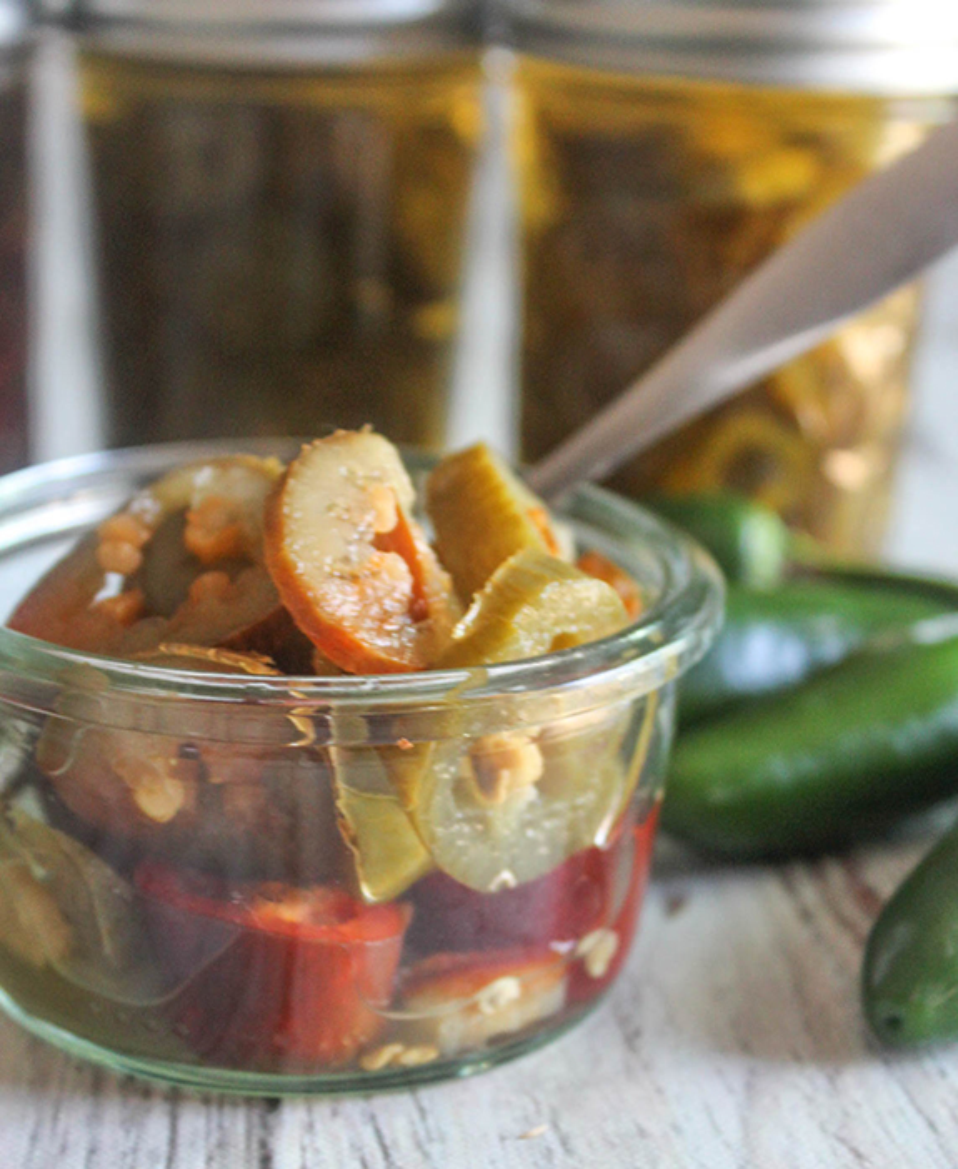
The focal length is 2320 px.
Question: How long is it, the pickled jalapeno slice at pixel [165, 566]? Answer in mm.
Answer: roughly 31 millimetres

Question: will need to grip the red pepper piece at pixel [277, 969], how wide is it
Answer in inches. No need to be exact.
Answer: roughly 1 inch

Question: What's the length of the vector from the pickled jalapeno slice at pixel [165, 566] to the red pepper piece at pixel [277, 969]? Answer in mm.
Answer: roughly 44 millimetres

